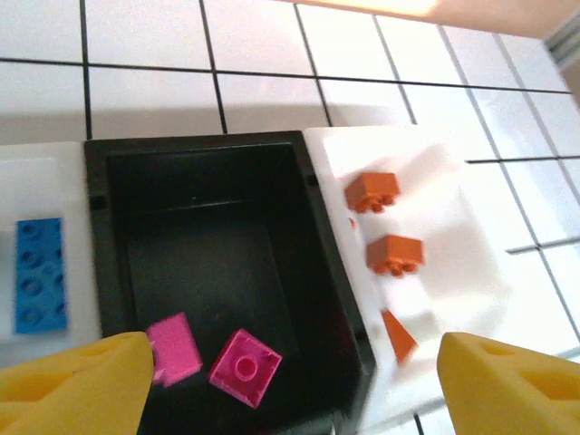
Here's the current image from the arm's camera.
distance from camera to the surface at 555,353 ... 12.6 in
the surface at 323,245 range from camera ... 7.7 in
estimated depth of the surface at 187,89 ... 11.7 in
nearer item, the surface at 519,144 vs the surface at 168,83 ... the surface at 168,83
